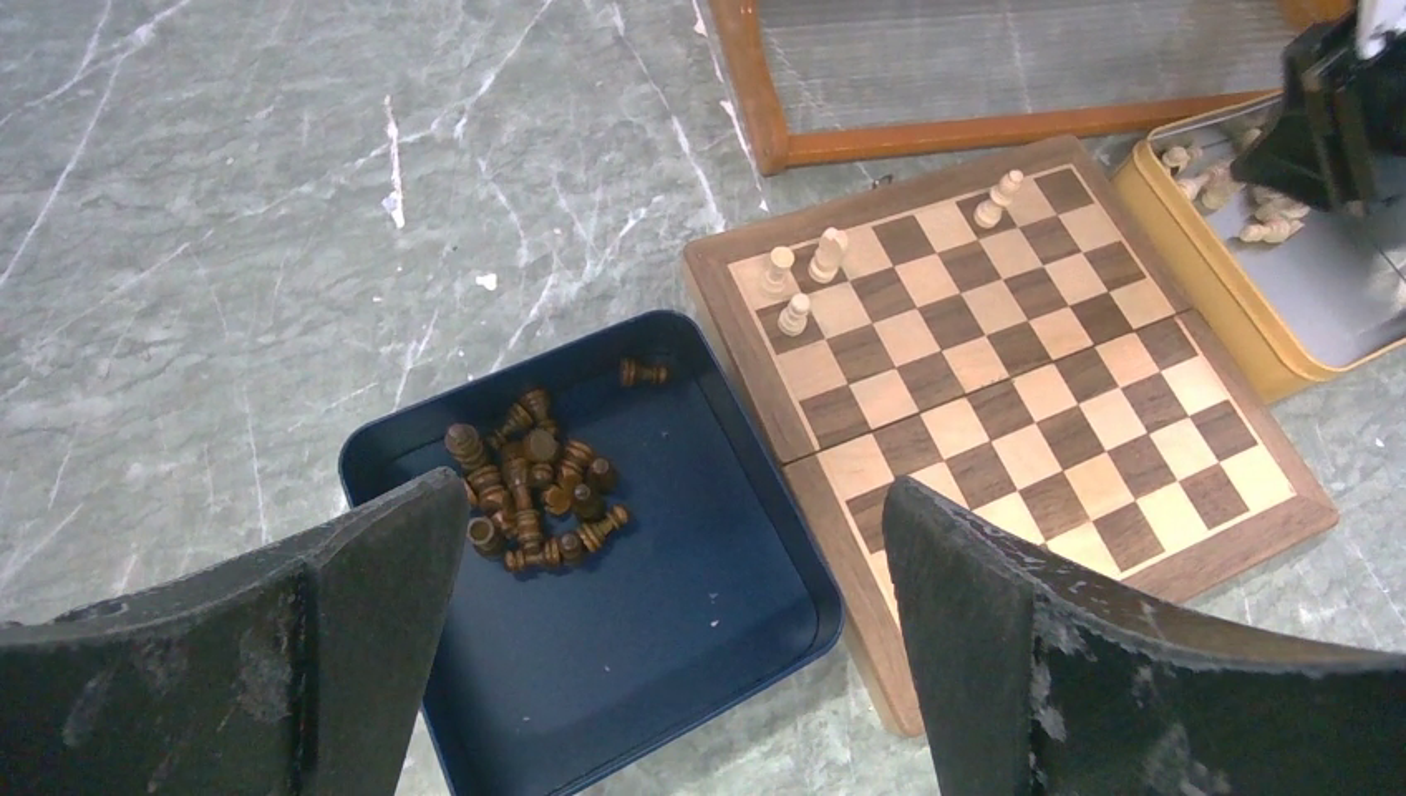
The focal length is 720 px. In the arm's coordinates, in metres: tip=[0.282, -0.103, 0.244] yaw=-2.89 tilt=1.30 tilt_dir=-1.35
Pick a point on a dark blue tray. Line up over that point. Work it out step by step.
Dark blue tray: at (597, 655)
Where the gripper would land: (638, 619)
Offset right in the image ≈ -0.020 m
Offset up in the image ≈ -0.018 m
Image right, in the arm's axes = (cos(yaw), sin(yaw)) = (cos(-2.89), sin(-2.89)) = (-0.969, -0.249)
Image up, in the arm's axes = (-sin(yaw), cos(yaw)) = (0.249, -0.969)
Move = offset right * image right + offset up * image up = -0.020 * (-0.969, -0.249) + (-0.018) * (0.249, -0.969) = (0.015, 0.022) m
Target = tip + move = (0.282, -0.103) + (0.015, 0.022) = (0.297, -0.081) m
Length of the move = sqrt(0.015^2 + 0.022^2) = 0.027 m
Lined up to begin with (within 0.02 m)? 0.027 >= 0.02, so no
